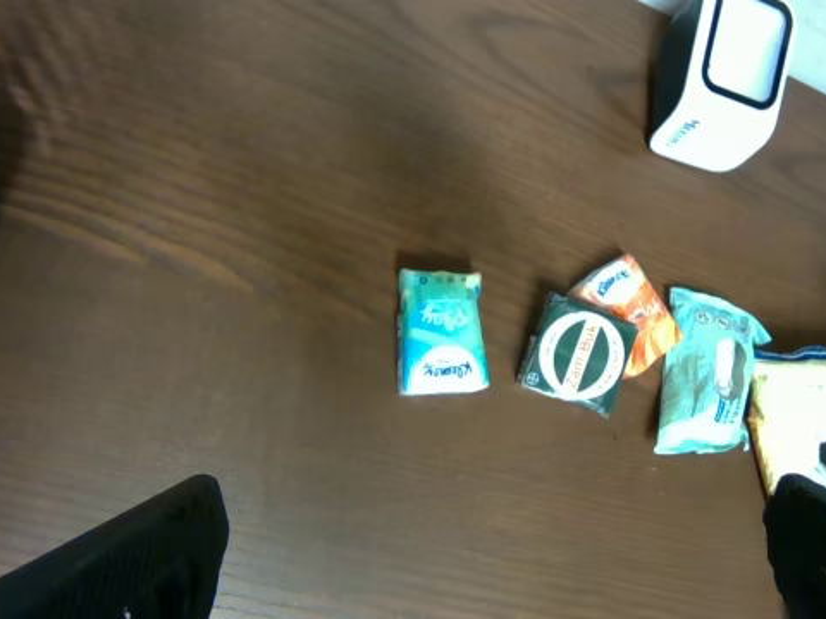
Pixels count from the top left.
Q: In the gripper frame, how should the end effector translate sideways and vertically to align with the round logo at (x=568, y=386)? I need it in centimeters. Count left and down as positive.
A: -4.9, 12.8
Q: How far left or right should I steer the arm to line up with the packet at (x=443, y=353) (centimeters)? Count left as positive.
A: 2.9
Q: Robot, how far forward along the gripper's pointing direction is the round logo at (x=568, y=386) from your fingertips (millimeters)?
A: 229
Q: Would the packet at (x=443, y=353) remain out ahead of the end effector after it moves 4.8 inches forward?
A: yes
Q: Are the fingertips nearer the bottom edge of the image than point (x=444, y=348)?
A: yes
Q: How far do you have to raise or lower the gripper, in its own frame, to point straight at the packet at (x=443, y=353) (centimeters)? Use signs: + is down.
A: 9.6
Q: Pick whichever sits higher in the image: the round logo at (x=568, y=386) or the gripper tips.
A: the round logo at (x=568, y=386)
